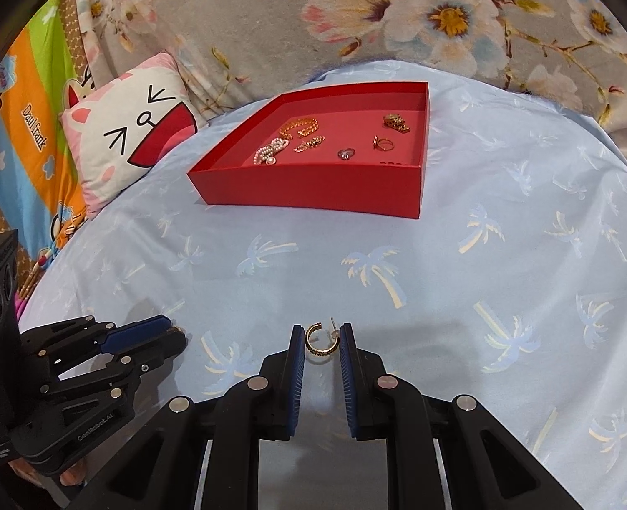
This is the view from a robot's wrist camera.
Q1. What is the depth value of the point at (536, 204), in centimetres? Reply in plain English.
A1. The range from the camera to the point at (536, 204) is 17.3 centimetres.

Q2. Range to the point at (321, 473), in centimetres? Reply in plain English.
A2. Along the camera's viewing axis, the point at (321, 473) is 9.2 centimetres out.

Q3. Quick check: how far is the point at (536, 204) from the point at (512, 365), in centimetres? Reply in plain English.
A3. The direct distance between the point at (536, 204) and the point at (512, 365) works out to 16.5 centimetres.

